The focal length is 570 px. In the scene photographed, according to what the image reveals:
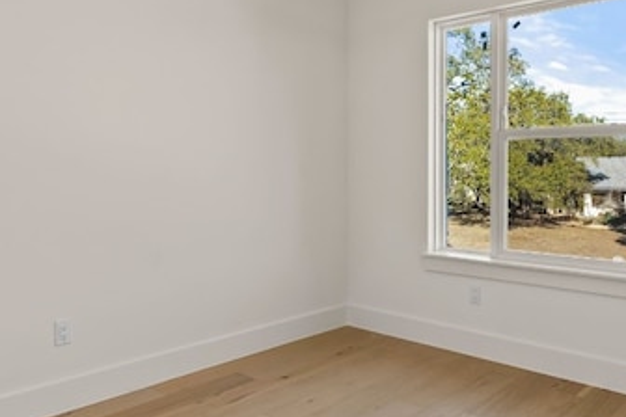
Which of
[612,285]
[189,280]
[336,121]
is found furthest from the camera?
[336,121]

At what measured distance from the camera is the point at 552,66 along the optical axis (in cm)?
317

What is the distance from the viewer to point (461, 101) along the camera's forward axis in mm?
3630

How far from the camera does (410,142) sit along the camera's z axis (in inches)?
150

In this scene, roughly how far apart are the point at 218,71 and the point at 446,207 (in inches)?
65.9

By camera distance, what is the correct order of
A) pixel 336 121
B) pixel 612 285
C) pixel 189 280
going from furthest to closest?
1. pixel 336 121
2. pixel 189 280
3. pixel 612 285

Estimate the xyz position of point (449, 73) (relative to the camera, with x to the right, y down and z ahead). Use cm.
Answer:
(92, -89, 369)

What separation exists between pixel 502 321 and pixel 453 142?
1.19 meters

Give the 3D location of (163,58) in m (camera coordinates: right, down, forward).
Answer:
(-0.79, -0.81, 3.20)

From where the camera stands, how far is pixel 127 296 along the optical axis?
3.14 metres

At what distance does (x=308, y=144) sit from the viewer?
3942mm

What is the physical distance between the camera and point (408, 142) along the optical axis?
3.82 meters

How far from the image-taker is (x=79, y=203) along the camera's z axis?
2.95 m

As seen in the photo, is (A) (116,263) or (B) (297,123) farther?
(B) (297,123)

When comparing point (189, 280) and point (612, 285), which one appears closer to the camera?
point (612, 285)

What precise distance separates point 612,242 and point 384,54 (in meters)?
1.95

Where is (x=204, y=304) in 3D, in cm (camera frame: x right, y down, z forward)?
(-61, 55, 345)

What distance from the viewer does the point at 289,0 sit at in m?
3.78

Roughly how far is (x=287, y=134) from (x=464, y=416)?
2.06m

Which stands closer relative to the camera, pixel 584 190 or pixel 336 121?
pixel 584 190

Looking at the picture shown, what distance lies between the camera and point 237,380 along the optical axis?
3231mm

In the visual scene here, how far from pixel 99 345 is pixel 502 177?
2402 mm

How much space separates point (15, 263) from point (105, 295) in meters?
0.45
